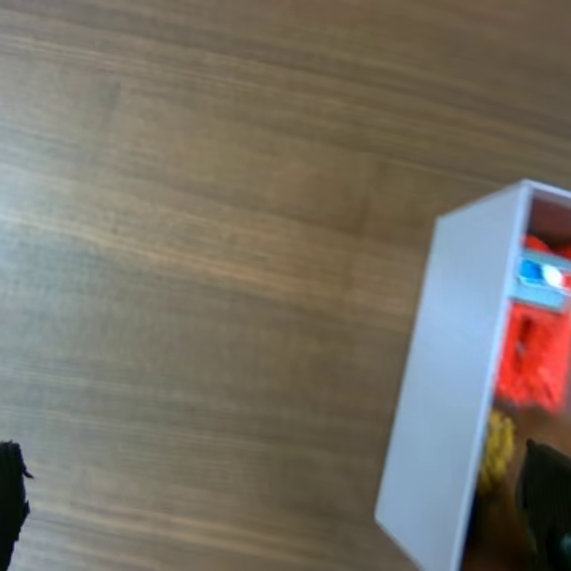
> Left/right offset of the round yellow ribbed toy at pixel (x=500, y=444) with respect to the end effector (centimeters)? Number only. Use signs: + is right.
13.0
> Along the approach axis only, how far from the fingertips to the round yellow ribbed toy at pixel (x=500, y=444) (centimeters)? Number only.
15.3
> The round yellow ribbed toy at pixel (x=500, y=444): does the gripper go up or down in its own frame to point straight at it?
down
